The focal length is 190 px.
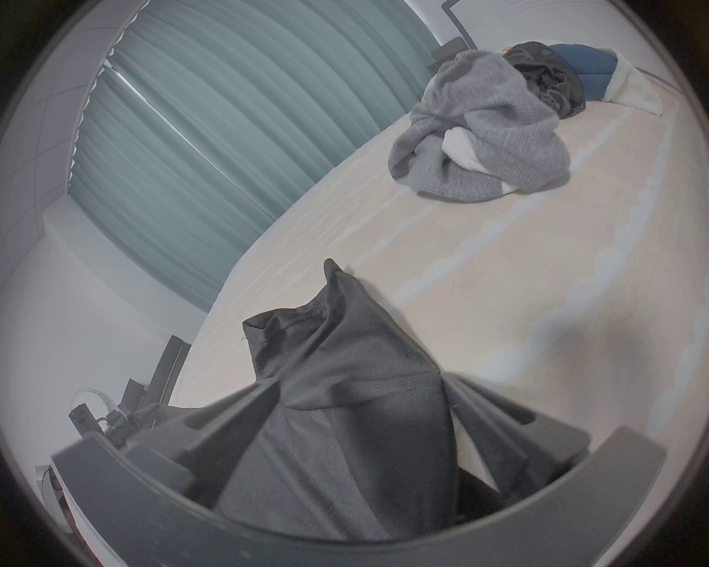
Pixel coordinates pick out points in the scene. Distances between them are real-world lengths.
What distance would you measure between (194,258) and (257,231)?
2.599ft

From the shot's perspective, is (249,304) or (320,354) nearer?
(320,354)

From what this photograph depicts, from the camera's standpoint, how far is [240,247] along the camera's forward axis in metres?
1.510

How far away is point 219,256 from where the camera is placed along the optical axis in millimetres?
1544

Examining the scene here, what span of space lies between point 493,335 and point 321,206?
0.487m

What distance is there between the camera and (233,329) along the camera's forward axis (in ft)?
1.198

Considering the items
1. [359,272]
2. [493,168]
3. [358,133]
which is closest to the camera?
[493,168]

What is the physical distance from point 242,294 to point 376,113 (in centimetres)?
127.9

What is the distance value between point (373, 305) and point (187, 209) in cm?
185.3

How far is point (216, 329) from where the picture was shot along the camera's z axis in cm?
48.8

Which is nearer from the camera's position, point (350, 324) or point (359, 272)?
point (350, 324)

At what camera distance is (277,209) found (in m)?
1.336

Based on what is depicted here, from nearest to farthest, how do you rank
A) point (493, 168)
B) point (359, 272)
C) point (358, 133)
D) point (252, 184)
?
point (493, 168), point (359, 272), point (358, 133), point (252, 184)

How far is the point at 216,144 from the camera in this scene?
3.082 feet

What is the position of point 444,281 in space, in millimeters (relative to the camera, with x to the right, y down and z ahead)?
(62, -1, 123)

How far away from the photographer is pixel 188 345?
1671mm

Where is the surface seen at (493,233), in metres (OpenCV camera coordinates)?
(0.101, -0.036, 0.117)

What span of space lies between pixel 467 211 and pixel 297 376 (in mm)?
195

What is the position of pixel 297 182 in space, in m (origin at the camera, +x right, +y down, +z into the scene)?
(-0.397, -0.711, 1.220)

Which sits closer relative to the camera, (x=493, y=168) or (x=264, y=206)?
(x=493, y=168)

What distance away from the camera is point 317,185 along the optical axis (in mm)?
849

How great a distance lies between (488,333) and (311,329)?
0.136 m

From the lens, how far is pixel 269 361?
0.163 m
